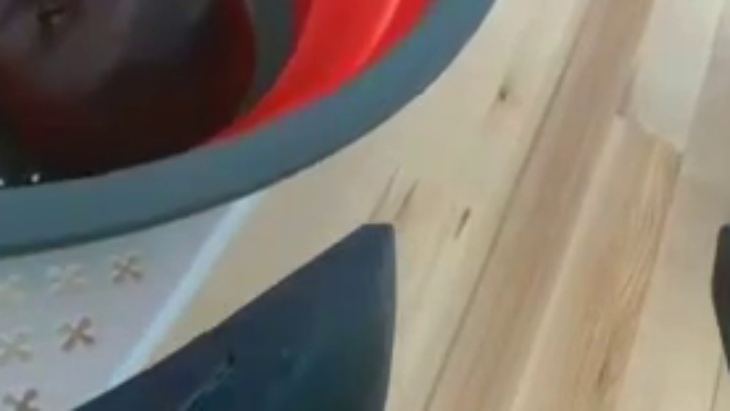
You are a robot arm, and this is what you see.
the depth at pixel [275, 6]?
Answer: about 21.1 centimeters
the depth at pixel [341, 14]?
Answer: about 18.2 centimeters
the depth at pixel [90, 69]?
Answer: about 16.2 centimeters
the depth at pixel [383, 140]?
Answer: about 39.2 centimeters
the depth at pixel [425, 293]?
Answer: about 36.3 centimeters
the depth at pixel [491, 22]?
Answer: about 44.3 centimeters
